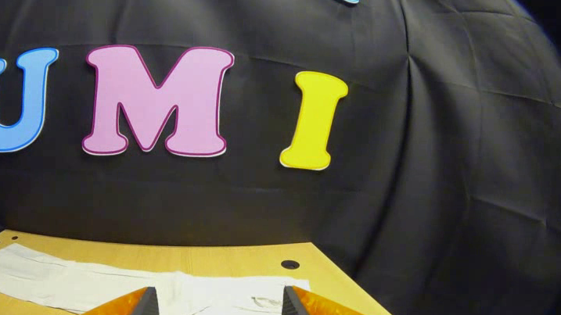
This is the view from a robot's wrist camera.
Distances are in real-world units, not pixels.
Between the spot at pixel (205, 90) and the spot at pixel (84, 288), the distance is 617mm.
The estimated depth of the spot at pixel (84, 210) from the camera is 532mm.
The distance between the lens and the spot at pixel (127, 233) is 601mm.
The spot at pixel (84, 288) appears at a camera distance of 349mm.
The scene depth at the spot at pixel (205, 90) is 587mm.
In the depth comparison of the spot at pixel (402, 230) and the spot at pixel (52, 149), the closer one is the spot at pixel (52, 149).
The range from the camera to the spot at pixel (349, 283) is 591mm.
